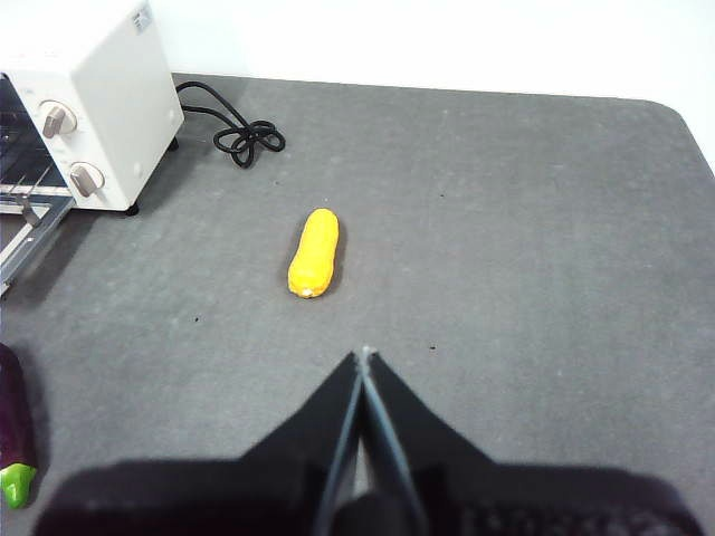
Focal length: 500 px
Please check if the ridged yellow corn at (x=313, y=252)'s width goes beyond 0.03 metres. yes
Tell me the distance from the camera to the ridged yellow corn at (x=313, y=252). 0.539 metres
